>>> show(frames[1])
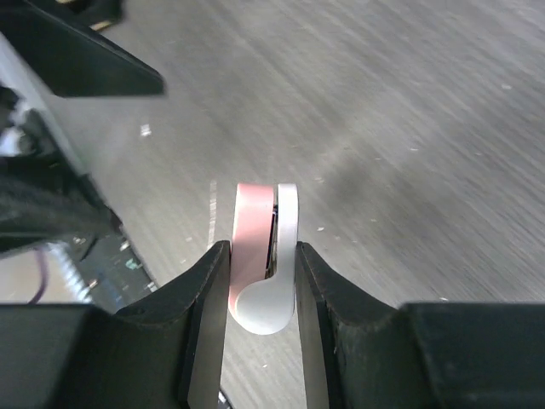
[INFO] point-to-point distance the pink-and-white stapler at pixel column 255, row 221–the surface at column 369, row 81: 12.9 cm
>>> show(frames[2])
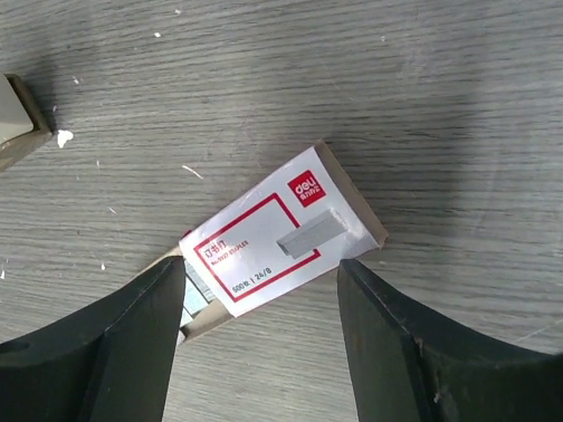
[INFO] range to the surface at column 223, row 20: 14.4 cm
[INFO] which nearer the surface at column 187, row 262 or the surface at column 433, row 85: The surface at column 433, row 85
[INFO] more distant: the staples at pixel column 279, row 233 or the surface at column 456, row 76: The staples at pixel column 279, row 233
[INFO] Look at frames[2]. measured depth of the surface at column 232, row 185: 16.5 cm
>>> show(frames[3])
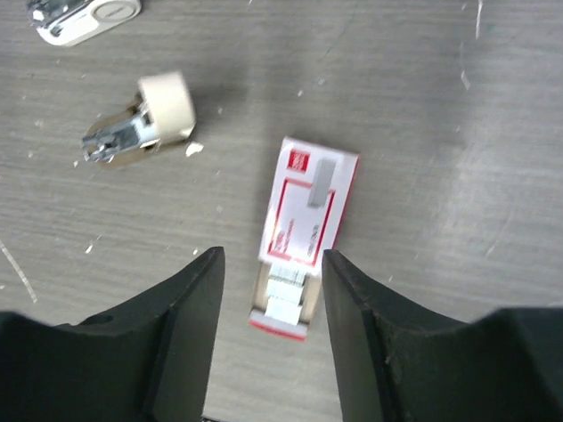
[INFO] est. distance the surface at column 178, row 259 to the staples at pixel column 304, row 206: 9.3 cm
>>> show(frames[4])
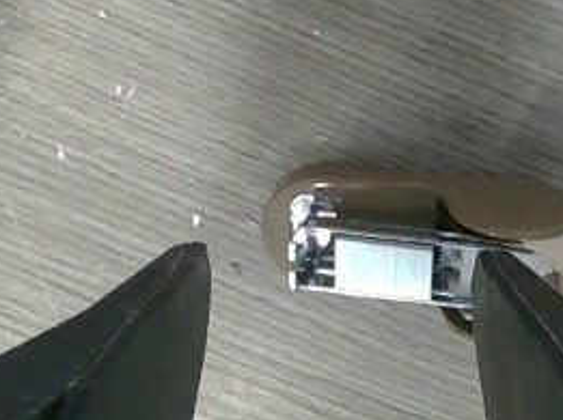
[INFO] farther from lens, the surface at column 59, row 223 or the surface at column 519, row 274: The surface at column 59, row 223
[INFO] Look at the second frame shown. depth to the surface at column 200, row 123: 16.1 cm
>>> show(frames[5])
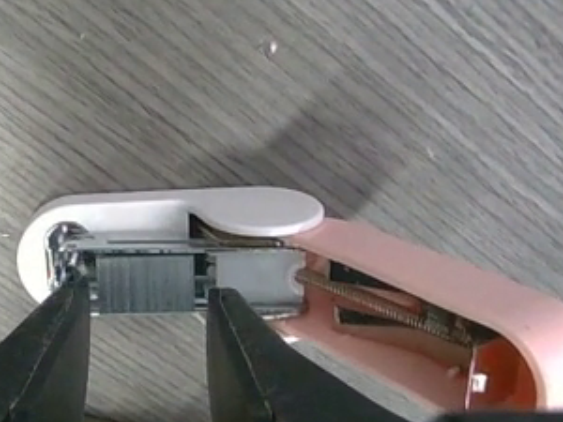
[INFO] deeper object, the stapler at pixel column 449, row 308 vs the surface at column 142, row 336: The surface at column 142, row 336
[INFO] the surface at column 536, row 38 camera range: 17.2 cm
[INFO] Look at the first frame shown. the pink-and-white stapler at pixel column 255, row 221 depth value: 13.8 cm
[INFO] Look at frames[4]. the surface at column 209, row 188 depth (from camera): 19.6 cm
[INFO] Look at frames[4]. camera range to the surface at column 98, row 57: 18.8 cm
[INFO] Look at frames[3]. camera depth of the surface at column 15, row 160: 23.0 cm
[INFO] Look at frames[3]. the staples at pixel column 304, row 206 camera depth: 18.2 cm
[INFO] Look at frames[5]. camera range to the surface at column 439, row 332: 13.5 cm
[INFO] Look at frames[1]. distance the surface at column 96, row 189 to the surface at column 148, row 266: 11.4 cm
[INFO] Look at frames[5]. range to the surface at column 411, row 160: 17.6 cm
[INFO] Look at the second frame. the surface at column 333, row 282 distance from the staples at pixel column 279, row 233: 3.1 cm
